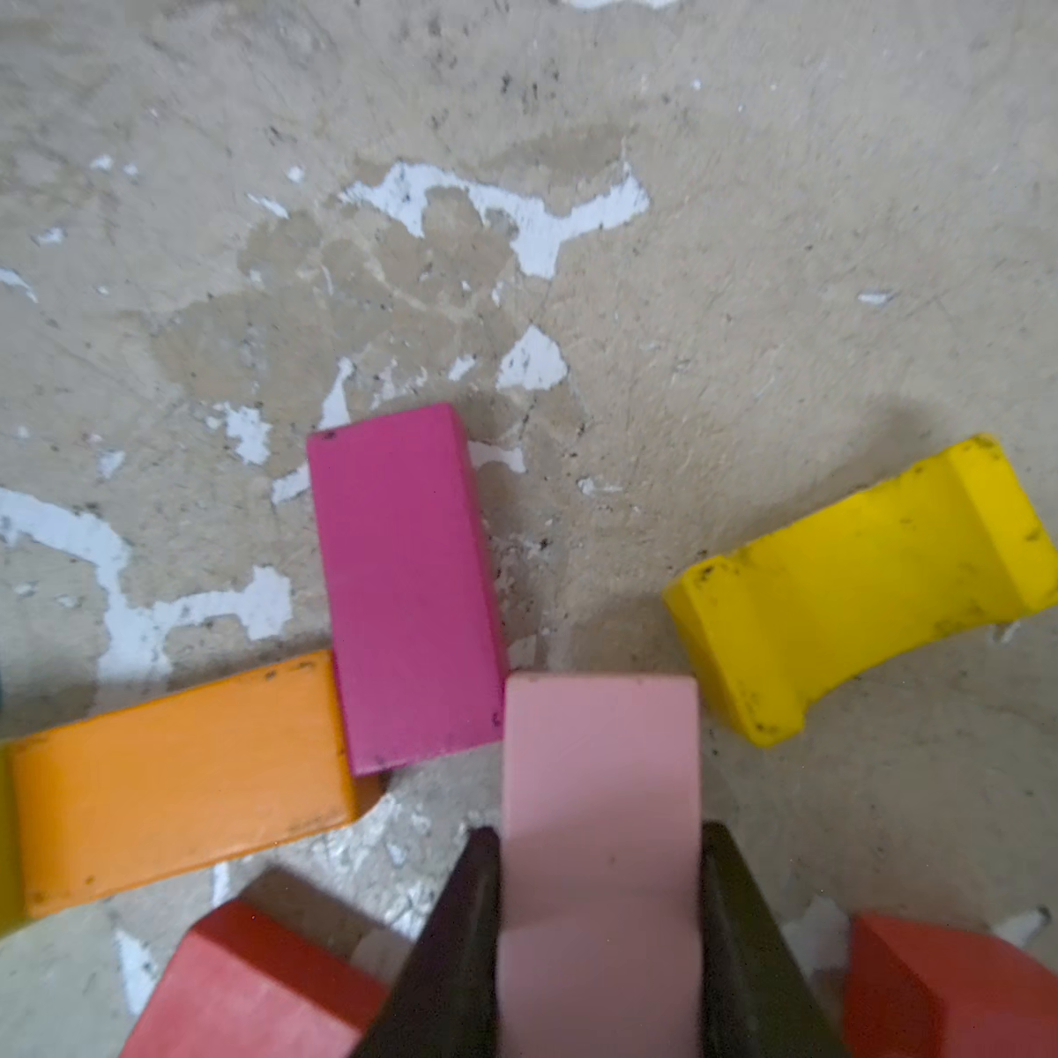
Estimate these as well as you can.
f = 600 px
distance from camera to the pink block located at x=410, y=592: 4in.
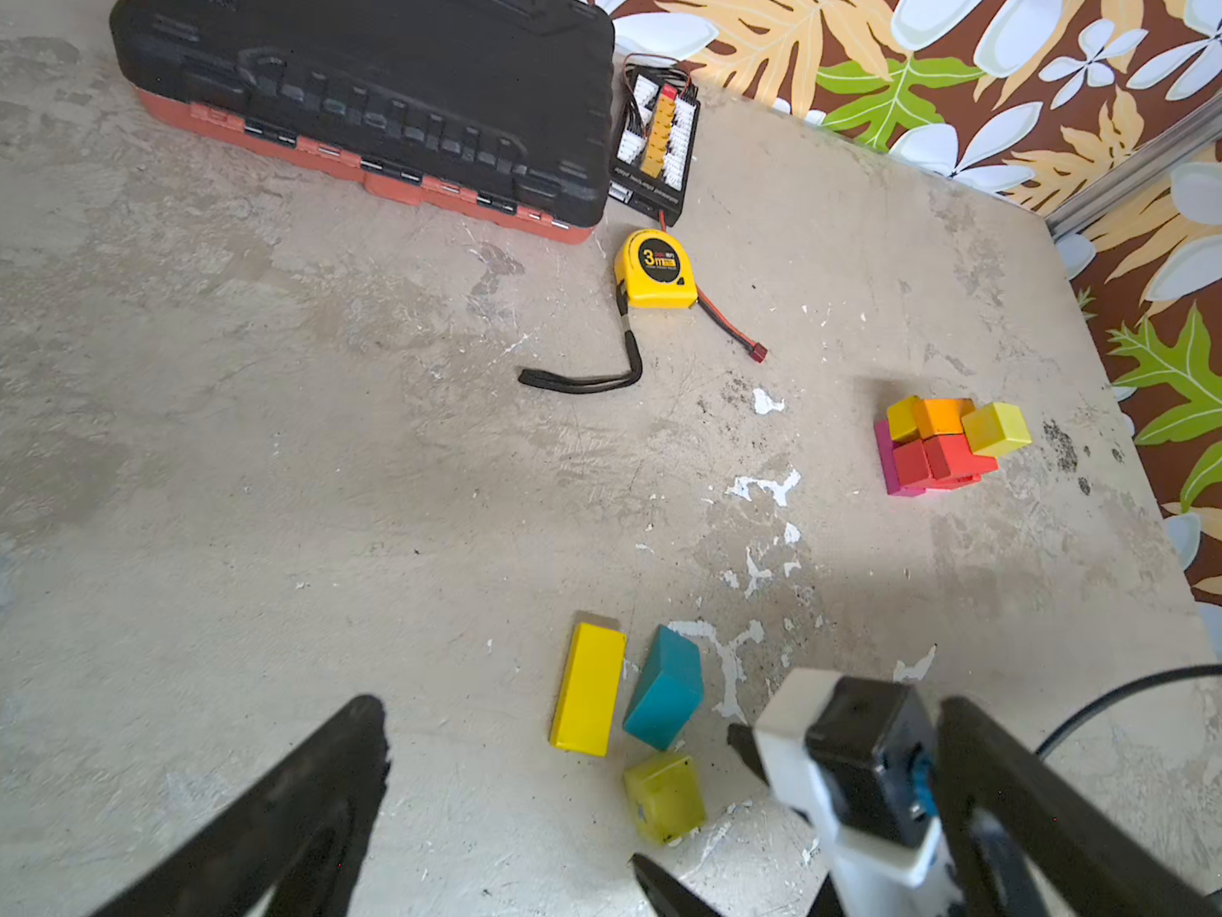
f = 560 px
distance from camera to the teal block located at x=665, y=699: 12in.
